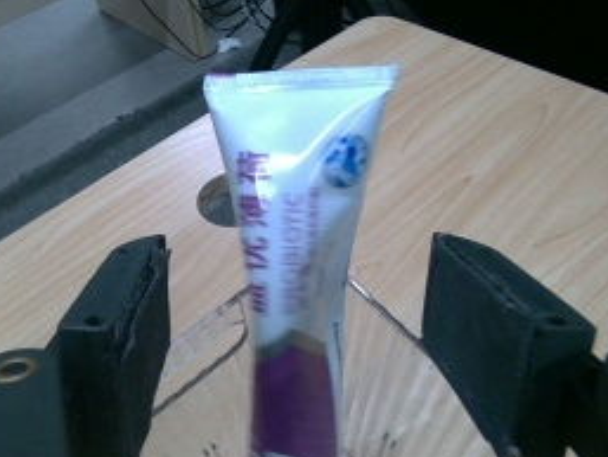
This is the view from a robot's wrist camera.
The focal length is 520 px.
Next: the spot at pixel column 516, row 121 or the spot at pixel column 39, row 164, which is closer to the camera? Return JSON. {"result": "spot at pixel column 516, row 121"}
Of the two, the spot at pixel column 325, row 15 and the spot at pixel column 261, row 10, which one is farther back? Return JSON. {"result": "spot at pixel column 261, row 10"}
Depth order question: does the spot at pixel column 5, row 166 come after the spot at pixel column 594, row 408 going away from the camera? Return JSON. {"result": true}
